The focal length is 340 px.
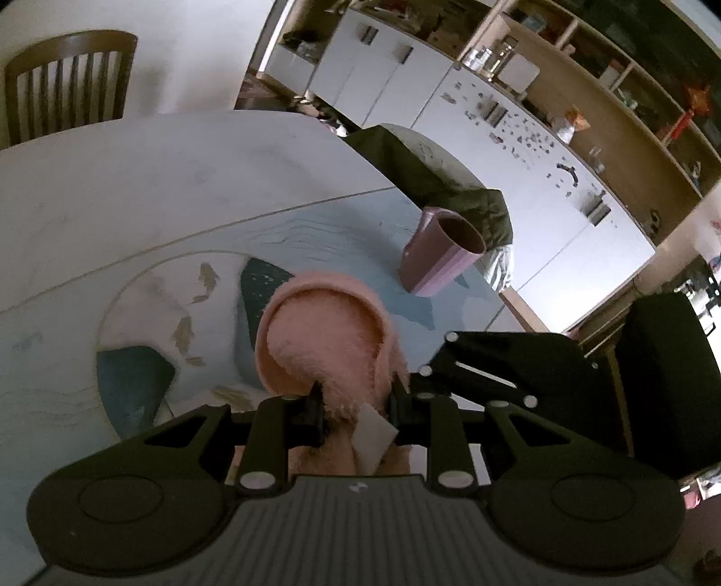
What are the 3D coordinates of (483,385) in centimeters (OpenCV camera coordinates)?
(6.6, 4.4, 16.4)

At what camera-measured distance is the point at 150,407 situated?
0.212 meters

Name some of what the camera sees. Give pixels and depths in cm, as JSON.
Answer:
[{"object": "fluffy pink cloth", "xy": [328, 333], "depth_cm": 12.8}, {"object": "blue patterned mat", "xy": [180, 316], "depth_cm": 27.0}, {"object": "purple cup", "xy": [444, 250], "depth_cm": 36.8}]

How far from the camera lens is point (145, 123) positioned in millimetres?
400

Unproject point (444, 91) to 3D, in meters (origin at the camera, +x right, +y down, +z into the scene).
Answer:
(0.544, -1.301, 1.750)

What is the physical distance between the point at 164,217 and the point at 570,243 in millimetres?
1999

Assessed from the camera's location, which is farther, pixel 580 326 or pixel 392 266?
pixel 580 326

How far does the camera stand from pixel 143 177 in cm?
33.9

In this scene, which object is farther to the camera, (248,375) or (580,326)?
(580,326)

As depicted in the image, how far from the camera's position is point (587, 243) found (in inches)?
62.84

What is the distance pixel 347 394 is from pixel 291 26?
3.355 metres

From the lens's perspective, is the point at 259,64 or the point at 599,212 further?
the point at 259,64

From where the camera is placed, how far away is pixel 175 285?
285 millimetres

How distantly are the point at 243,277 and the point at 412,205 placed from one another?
0.368 metres

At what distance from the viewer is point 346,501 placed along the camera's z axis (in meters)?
0.053

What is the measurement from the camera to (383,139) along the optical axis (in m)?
0.772

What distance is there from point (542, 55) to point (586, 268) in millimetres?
1405

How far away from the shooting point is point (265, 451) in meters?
0.071
